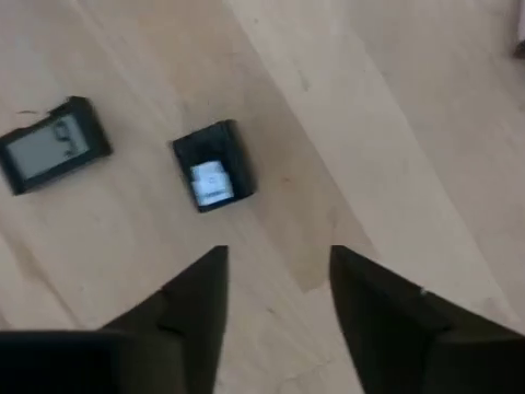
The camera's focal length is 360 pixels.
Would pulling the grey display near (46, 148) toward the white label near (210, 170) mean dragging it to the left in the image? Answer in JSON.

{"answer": "no"}

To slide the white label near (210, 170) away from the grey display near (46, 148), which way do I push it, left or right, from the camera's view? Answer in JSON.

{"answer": "right"}

